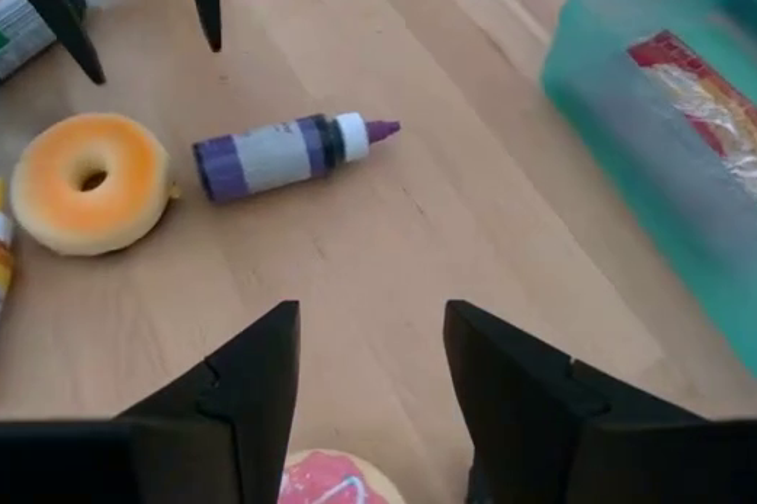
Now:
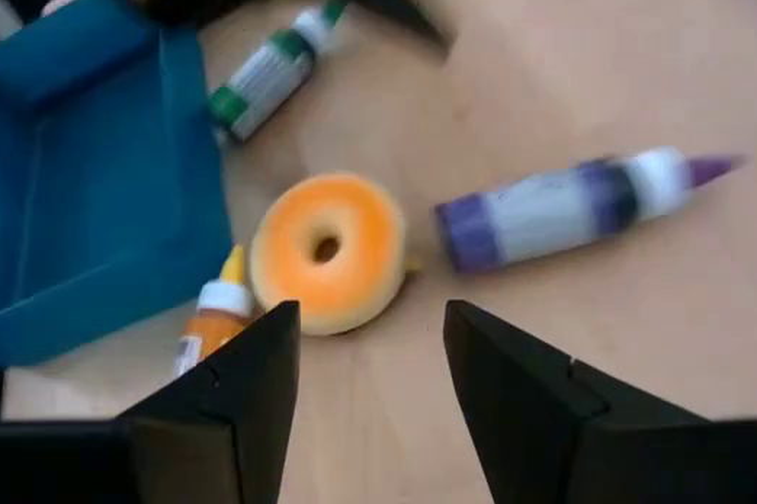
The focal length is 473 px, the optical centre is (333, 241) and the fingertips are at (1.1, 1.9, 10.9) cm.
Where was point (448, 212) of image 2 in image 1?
[202, 149]
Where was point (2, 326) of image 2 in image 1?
out of view
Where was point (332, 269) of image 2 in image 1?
[98, 197]
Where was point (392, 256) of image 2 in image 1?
[154, 184]
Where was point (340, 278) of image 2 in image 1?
[107, 205]
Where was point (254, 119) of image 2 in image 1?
[15, 58]
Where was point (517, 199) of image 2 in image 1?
[258, 139]
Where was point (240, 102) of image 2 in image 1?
out of view
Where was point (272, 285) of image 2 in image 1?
[37, 212]
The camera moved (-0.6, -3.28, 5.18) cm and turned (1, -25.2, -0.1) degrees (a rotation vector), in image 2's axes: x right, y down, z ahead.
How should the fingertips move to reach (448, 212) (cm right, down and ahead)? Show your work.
Match in image 1: (202, 149)
Lens distortion: small
With the camera's turn undone = (202, 149) rotated by (-1, 25.2, 0.1) degrees = (414, 160)
Parallax in y = 160 − 212 = -52 px
Pixels from centre = 160 − 241 = -81 px
Depth = (focal length × move down − pixels from centre × move ahead) ÷ parallax = (473 × (-3.28) − (-81) × 5.18) ÷ (-52) = (-1551.44 − (-419.58)) ÷ (-52) = -1131.86 ÷ (-52) = 21.8 cm
Right of the camera = (x − centre x) × depth ÷ focal length = (448 − 333) × 21.8 ÷ 473 = 5.3 cm
Down from the camera = (y − centre y) × depth ÷ focal length = (212 − 241) × 21.8 ÷ 473 = -1.3 cm
From the fingertips = (right, down, depth) − fingertips = (5.3, -1.3, 21.8) − (1.1, 1.9, 10.9) = (4.2, -3.2, 10.9) cm
Between the fingers? no
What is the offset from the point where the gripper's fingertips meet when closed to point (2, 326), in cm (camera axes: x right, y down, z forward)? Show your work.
Match in image 1: out of view, so can't triangulate
Depth by eye ≈ 24.1 cm
Right of the camera ≈ -17.1 cm
Down from the camera ≈ 4.4 cm
From the fingertips = (right, down, depth) − fingertips = (-17.1, 4.4, 24.1) − (1.1, 1.9, 10.9) = (-18.2, 2.5, 13.2) cm
Between the fingers? no
